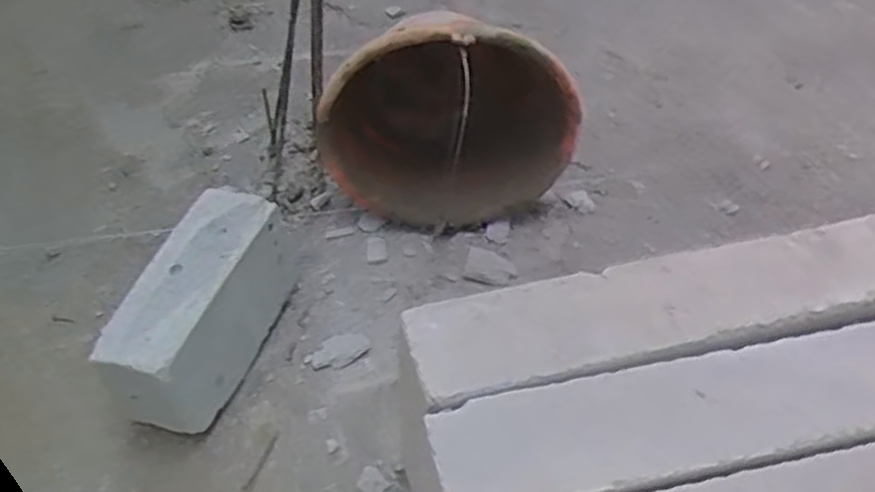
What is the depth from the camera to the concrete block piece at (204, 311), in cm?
69.0
